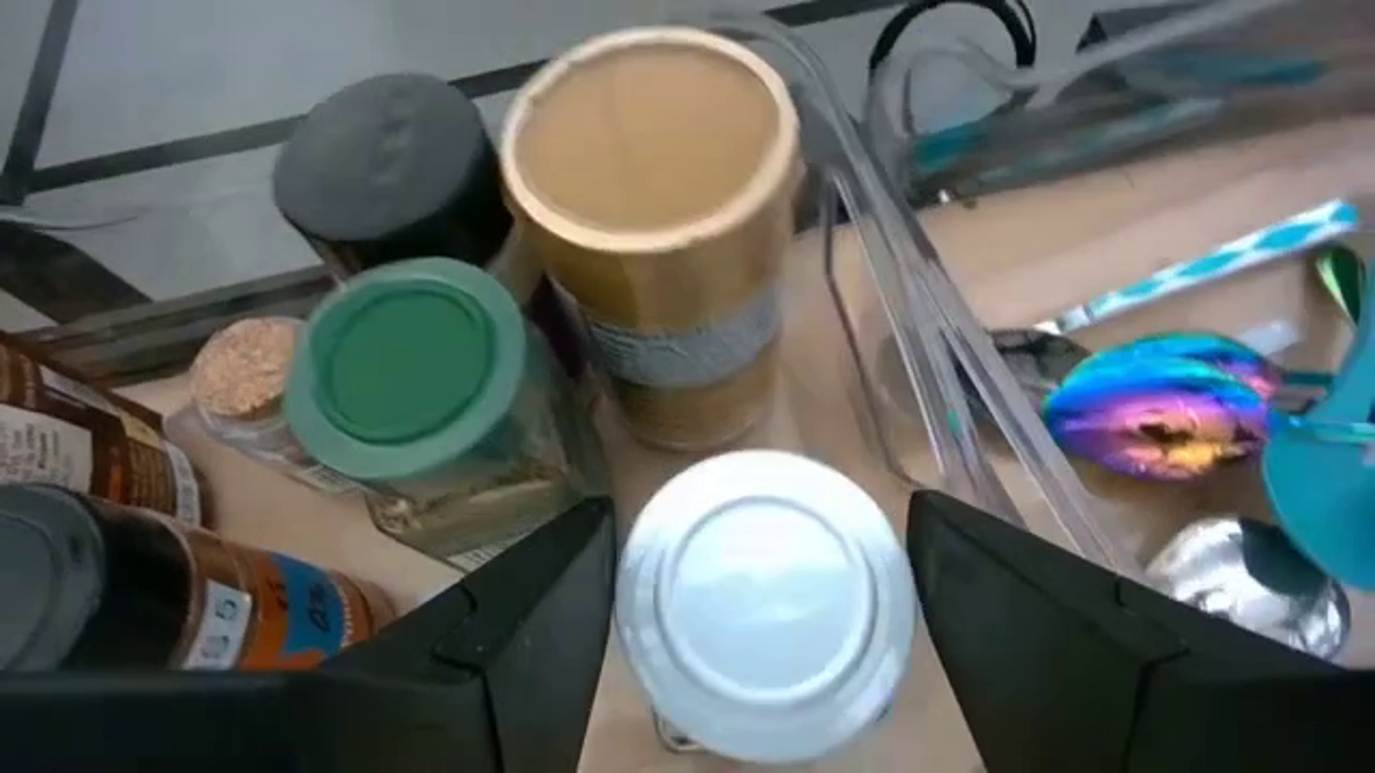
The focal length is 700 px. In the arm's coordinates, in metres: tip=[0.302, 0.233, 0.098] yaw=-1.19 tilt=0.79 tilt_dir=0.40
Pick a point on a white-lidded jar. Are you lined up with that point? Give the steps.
White-lidded jar: at (763, 585)
Going straight down, the gripper lands at: (757, 515)
Gap right in the image ~ 0.001 m
Gap up in the image ~ -0.012 m
Image right, in the arm's axes = (cos(yaw), sin(yaw)) = (cos(-1.19), sin(-1.19)) = (0.372, -0.928)
Image up, in the arm's axes = (-sin(yaw), cos(yaw)) = (0.928, 0.372)
Move = gap right * image right + gap up * image up = 0.001 * (0.372, -0.928) + (-0.012) * (0.928, 0.372) = (-0.011, -0.005) m
Goal = tip + move = (0.302, 0.233) + (-0.011, -0.005) = (0.291, 0.228) m
Distance to move = sqrt((-0.011)**2 + (-0.005)**2) = 0.012 m
Lined up (within 0.02 m)? 0.012 < 0.02, so yes
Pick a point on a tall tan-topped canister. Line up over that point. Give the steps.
Tall tan-topped canister: at (649, 159)
Going straight down, the gripper lands at: (757, 515)
Gap right in the image ~ -0.018 m
Gap up in the image ~ 0.066 m
Image right, in the arm's axes = (cos(yaw), sin(yaw)) = (cos(-1.19), sin(-1.19)) = (0.372, -0.928)
Image up, in the arm's axes = (-sin(yaw), cos(yaw)) = (0.928, 0.372)
Move = gap right * image right + gap up * image up = -0.018 * (0.372, -0.928) + 0.066 * (0.928, 0.372) = (0.055, 0.041) m
Goal = tip + move = (0.302, 0.233) + (0.055, 0.041) = (0.357, 0.274) m
Distance to move = sqrt(0.055**2 + 0.041**2) = 0.069 m
Already lined up (within 0.02 m)? 0.069 >= 0.02, so no
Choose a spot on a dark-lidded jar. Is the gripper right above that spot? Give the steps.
Dark-lidded jar: at (389, 151)
Going straight down, the gripper lands at: (757, 515)
Gap right in the image ~ -0.070 m
Gap up in the image ~ 0.072 m
Image right, in the arm's axes = (cos(yaw), sin(yaw)) = (cos(-1.19), sin(-1.19)) = (0.372, -0.928)
Image up, in the arm's axes = (-sin(yaw), cos(yaw)) = (0.928, 0.372)
Move = gap right * image right + gap up * image up = -0.070 * (0.372, -0.928) + 0.072 * (0.928, 0.372) = (0.041, 0.092) m
Goal = tip + move = (0.302, 0.233) + (0.041, 0.092) = (0.343, 0.325) m
Distance to move = sqrt(0.041**2 + 0.092**2) = 0.101 m
Lined up (within 0.02 m)? 0.101 >= 0.02, so no
